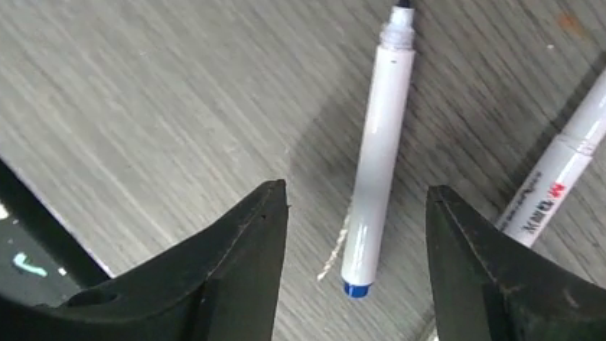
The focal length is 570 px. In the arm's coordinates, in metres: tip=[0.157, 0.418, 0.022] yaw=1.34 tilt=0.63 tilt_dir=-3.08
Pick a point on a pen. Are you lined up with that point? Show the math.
Pen: pixel (394, 49)
Where the gripper would land if lowered straight down: (357, 189)
Offset right in the image: about 0.010 m
Offset up in the image: about 0.038 m
Image right, in the arm's axes = (cos(yaw), sin(yaw)) = (cos(1.34), sin(1.34)) = (0.229, 0.973)
Image up, in the arm's axes = (-sin(yaw), cos(yaw)) = (-0.973, 0.229)
Move = offset right * image right + offset up * image up = 0.010 * (0.229, 0.973) + 0.038 * (-0.973, 0.229) = (-0.035, 0.018) m
Target = tip + move = (0.157, 0.418) + (-0.035, 0.018) = (0.122, 0.436) m
Length of the move = sqrt((-0.035)^2 + 0.018^2) = 0.039 m
Lined up (within 0.02 m)? 0.039 >= 0.02, so no
